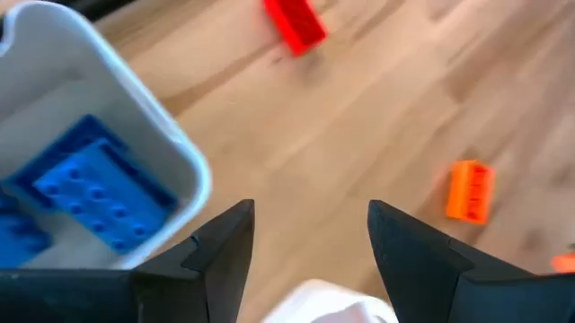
(1) With the white bin seen at (x=66, y=79) as the goal, is the required motion of the orange block seen at (x=472, y=174) to the left or to the right in the image?
Solution: Left
(2) Is the gripper on the left-hand side of the blue block seen at (x=88, y=187)? Answer yes or no.
Solution: No
(3) Is the blue block seen at (x=88, y=187) sitting left or right of the red block seen at (x=296, y=21) in the photo?
Solution: Left
(4) If the robot picked up the red block seen at (x=296, y=21) and set it down at the blue block seen at (x=88, y=187), would the object move farther from the camera or closer to the camera?
Solution: Closer
(5) In camera depth, does carrying the white bin seen at (x=66, y=79) to the orange block seen at (x=472, y=174) take it farther from the lens or closer to the lens?
Solution: Farther
